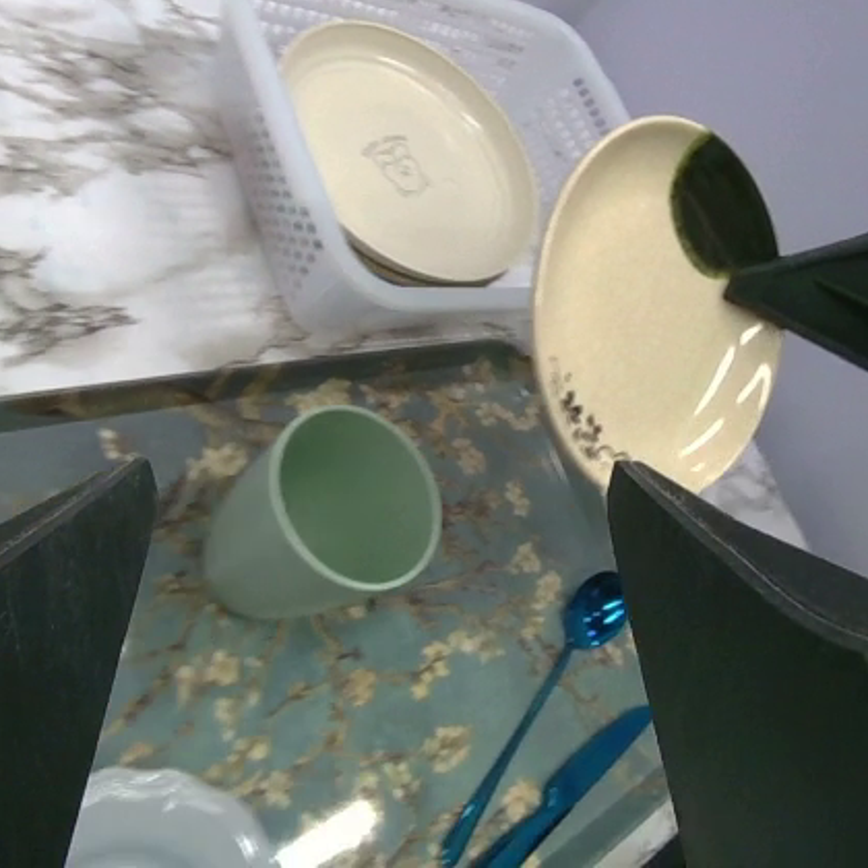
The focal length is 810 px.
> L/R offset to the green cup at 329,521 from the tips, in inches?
left: 1.4 in
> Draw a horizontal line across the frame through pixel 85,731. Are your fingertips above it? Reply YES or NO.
YES
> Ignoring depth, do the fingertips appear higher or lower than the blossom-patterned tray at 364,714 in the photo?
higher
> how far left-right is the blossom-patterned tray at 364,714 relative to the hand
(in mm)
left: 18 mm
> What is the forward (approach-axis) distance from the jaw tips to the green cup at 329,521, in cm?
11.6 cm
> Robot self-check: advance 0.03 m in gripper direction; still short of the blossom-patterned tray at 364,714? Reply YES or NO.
YES
